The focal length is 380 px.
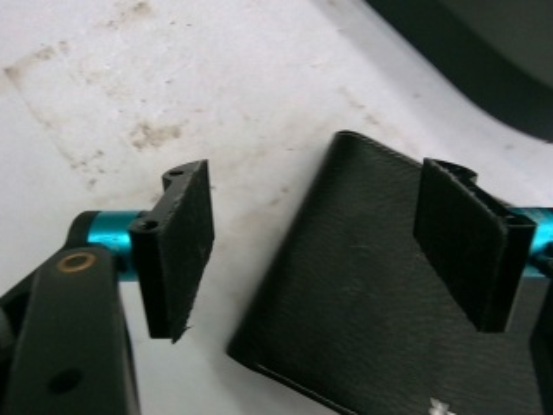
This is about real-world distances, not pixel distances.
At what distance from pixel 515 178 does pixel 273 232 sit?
113mm

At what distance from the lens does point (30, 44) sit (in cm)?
18.1

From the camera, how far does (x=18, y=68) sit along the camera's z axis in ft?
0.579

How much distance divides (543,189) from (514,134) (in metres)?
0.030

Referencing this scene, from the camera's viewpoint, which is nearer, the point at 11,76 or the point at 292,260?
the point at 292,260

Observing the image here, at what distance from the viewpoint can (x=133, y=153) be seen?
0.164m

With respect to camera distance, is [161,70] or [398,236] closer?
[398,236]

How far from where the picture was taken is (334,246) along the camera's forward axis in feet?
0.451

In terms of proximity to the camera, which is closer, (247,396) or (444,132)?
(247,396)

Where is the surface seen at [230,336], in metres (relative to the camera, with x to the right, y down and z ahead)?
(-0.017, 0.048, 0.139)

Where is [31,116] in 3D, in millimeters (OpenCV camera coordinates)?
(-108, -40, 168)

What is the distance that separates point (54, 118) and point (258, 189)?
9.6 cm

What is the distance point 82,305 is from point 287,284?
80 mm

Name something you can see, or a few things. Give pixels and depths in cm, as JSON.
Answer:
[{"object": "black leather wallet", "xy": [351, 293], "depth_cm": 13.2}]

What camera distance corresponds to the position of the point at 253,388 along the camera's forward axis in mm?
133

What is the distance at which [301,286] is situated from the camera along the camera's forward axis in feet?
0.433

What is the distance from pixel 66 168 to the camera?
16.0 centimetres

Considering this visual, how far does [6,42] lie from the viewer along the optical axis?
181 millimetres
